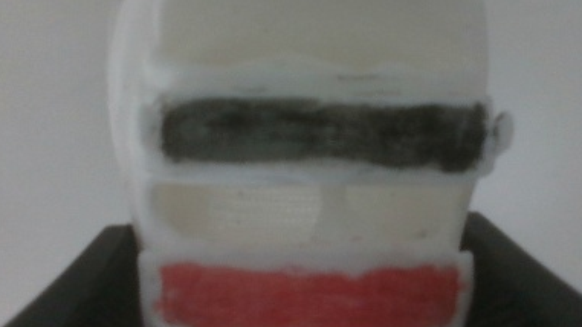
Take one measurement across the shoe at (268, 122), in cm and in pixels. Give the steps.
Real size ≈ 9.8 cm
Edges: (110, 122), (512, 122)
Apparent size = 512 - 110 = 402 px
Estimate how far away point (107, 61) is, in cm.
15.8
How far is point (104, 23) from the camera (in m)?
0.153
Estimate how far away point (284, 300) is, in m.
0.087
